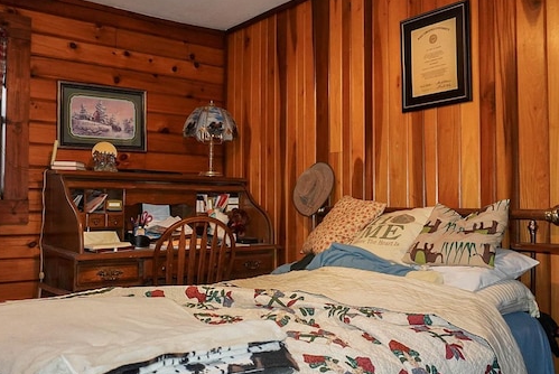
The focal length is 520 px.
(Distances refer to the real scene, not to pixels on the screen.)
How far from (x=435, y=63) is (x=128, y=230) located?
203cm

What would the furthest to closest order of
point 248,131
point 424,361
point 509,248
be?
point 248,131, point 509,248, point 424,361

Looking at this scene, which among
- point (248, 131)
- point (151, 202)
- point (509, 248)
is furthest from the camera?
point (248, 131)

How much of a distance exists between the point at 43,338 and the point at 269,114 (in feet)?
8.81

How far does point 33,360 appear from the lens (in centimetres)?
94

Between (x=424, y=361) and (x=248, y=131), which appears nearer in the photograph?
(x=424, y=361)

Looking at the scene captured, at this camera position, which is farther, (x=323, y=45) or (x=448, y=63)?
(x=323, y=45)

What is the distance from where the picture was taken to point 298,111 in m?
3.37

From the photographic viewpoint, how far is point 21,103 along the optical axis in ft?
10.2

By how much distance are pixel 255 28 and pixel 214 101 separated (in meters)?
0.64

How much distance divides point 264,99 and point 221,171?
2.37 ft

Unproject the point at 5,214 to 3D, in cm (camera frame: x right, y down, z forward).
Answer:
(-165, 16, 301)

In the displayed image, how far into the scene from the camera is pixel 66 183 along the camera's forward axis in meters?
2.83

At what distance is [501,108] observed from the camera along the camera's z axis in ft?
7.66

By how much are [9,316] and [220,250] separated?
62.6 inches

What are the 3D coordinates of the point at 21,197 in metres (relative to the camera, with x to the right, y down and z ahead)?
(-1.58, 0.07, 3.08)

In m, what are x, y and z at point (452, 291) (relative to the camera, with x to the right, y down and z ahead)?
(0.58, 0.36, 1.78)

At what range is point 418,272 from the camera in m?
1.98

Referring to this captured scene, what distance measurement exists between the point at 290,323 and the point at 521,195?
131 cm

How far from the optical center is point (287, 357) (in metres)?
1.08

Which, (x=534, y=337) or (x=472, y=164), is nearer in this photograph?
(x=534, y=337)

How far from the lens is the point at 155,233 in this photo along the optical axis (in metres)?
3.09

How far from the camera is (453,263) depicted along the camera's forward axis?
2.02 metres
